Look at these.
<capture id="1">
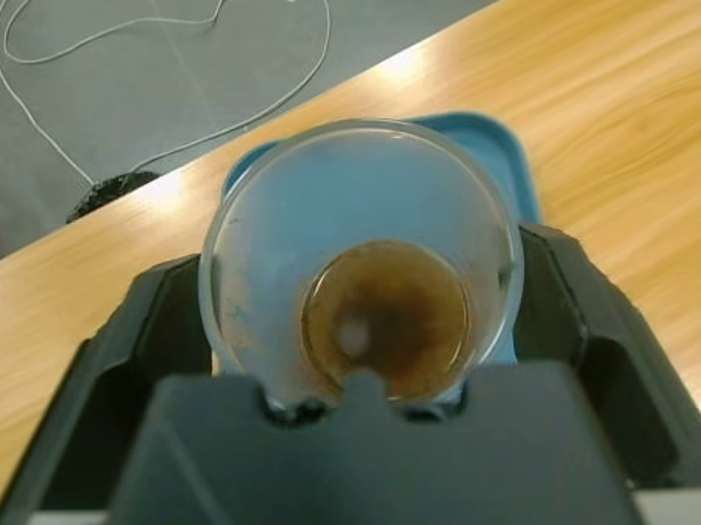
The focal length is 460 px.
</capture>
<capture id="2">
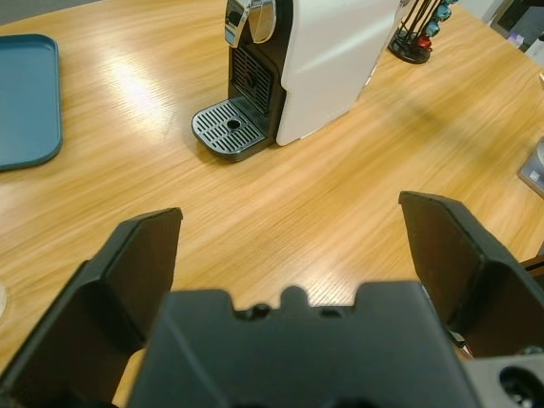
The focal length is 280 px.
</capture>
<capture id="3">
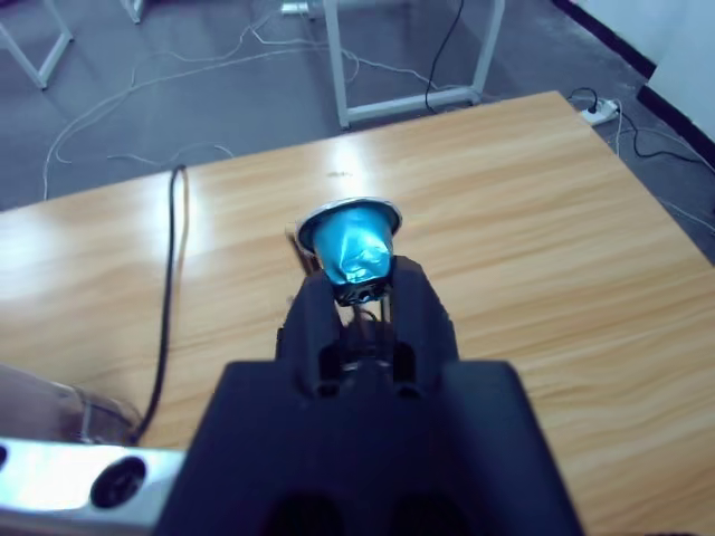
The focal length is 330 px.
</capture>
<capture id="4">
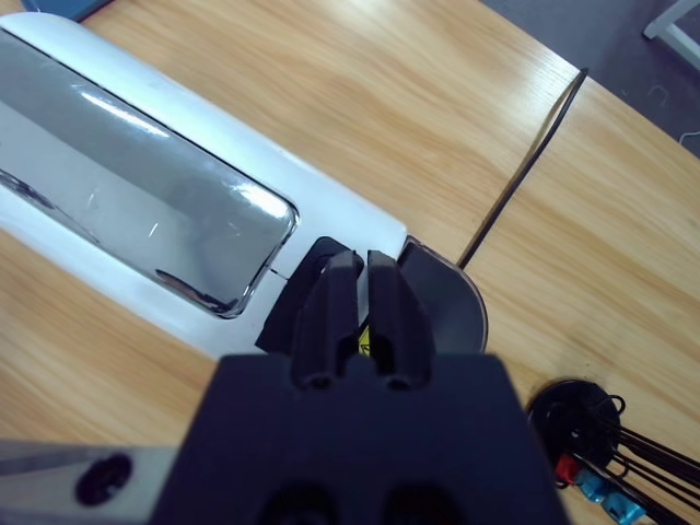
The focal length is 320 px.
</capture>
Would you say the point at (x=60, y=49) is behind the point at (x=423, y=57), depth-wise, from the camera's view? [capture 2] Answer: no
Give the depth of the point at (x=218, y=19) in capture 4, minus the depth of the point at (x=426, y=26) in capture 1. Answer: -0.95 m
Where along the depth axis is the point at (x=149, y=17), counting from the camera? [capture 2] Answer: approx. 0.53 m
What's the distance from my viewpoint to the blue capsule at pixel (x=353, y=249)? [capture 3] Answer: approx. 0.10 m
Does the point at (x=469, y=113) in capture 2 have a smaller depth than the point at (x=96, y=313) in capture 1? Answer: no
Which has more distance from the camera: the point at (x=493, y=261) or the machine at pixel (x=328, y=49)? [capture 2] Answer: the machine at pixel (x=328, y=49)
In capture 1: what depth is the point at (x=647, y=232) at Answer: approx. 0.23 m
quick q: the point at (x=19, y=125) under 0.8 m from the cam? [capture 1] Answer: no
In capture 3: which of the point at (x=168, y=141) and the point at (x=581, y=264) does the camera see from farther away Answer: the point at (x=168, y=141)
